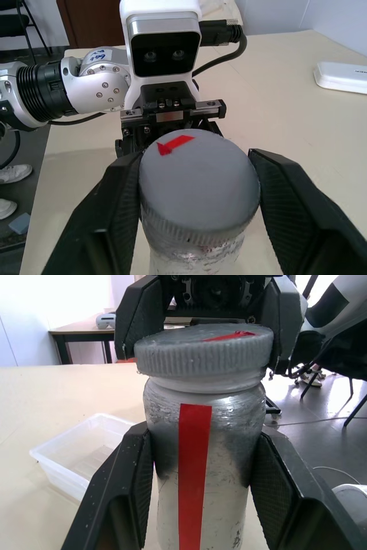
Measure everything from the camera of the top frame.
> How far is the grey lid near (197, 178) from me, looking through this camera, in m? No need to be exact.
0.08 meters or so.
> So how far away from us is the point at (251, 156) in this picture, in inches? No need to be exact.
Close to 4 inches.
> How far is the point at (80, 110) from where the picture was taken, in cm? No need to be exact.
It's roughly 23 centimeters from the lens.
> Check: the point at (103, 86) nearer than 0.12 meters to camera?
no
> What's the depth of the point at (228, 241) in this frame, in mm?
80 millimeters, roughly.
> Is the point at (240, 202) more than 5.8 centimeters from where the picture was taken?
yes
